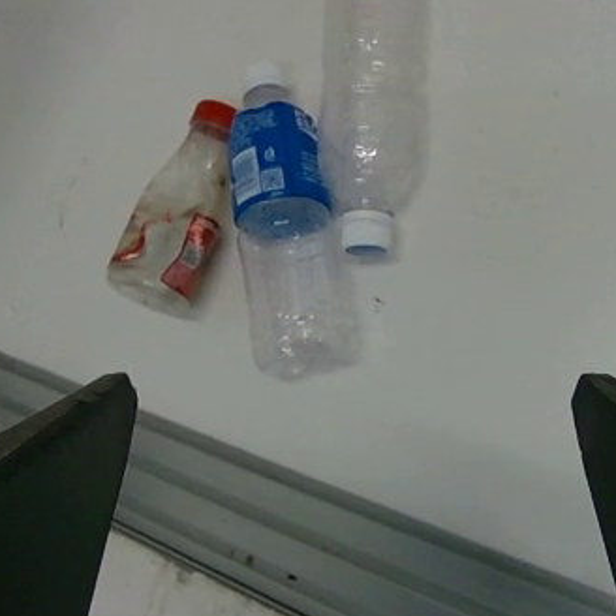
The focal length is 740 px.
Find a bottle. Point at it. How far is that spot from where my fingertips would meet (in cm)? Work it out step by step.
Where the fingertips would meet: pixel (350, 390), depth: about 14.9 cm
Bottle: pixel (299, 297), depth: about 48.7 cm
Forward = object depth - fingertip depth = 48.7 - 14.9 = 33.8 cm
Right of the fingertips: about -3.8 cm
Down from the fingertips: about -0.8 cm
Straight-line distance = sqrt(forward^2 + right^2 + down^2) = sqrt(33.8^2 + (-3.8)^2 + (-0.8)^2) = 34.0 cm
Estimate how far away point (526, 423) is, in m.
0.408
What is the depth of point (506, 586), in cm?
39.7
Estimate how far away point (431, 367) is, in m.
0.439
